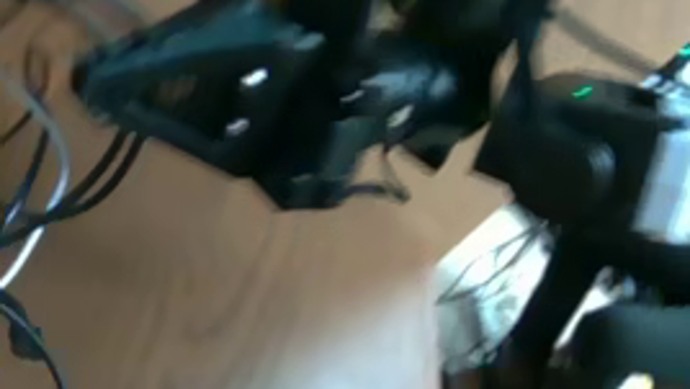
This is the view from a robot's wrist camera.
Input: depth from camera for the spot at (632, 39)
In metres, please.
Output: Approximately 0.926 metres.
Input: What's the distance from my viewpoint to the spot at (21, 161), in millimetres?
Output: Approximately 612 millimetres.
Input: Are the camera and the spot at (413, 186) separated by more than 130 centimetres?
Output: Nope.
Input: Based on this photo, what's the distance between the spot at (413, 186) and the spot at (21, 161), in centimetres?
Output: Approximately 51.4 centimetres.
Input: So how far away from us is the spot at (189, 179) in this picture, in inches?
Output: Approximately 29.9 inches.
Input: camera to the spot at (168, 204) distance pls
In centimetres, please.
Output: Approximately 70.7 centimetres.
